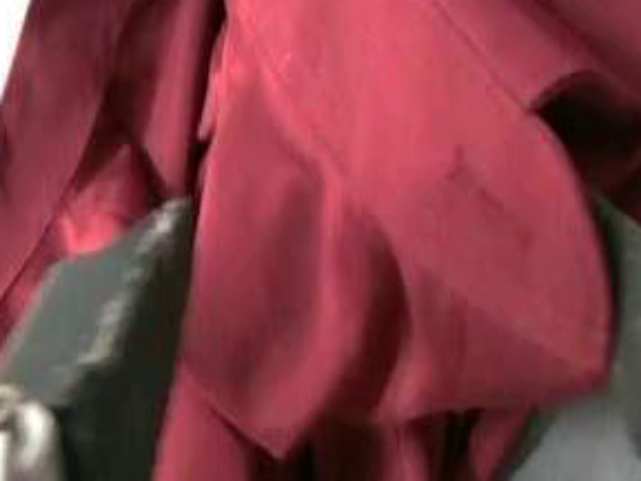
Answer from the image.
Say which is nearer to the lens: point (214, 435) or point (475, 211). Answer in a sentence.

Point (475, 211) sits closer.

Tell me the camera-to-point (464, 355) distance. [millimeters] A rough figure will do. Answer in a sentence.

Its depth is about 145 millimeters.

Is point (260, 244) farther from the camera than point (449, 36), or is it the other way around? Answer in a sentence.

The more distant is point (260, 244).

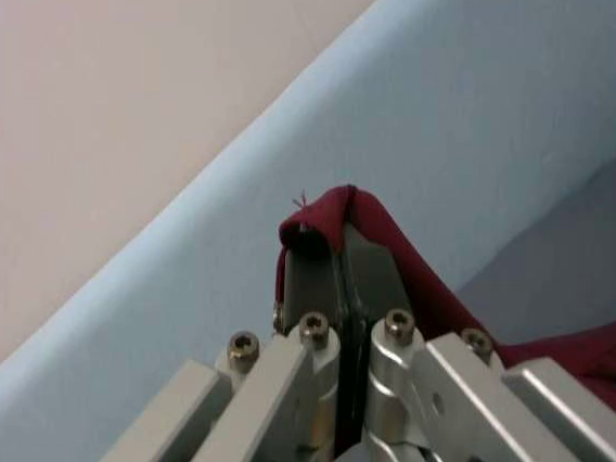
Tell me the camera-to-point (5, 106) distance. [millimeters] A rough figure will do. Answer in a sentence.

Its depth is about 571 millimeters.

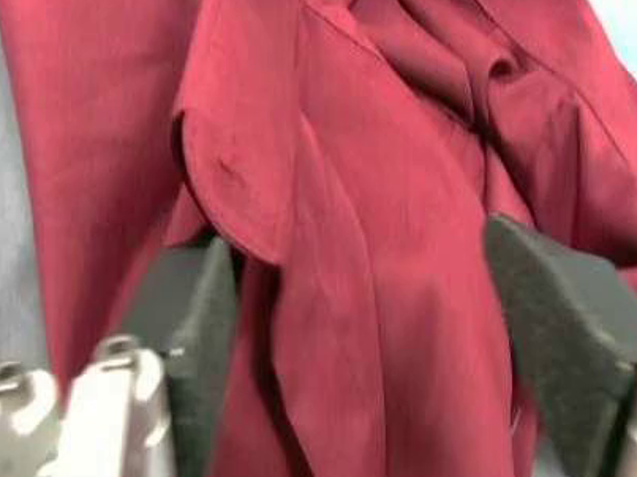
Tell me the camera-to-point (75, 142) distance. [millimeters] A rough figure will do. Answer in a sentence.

Its depth is about 154 millimeters.

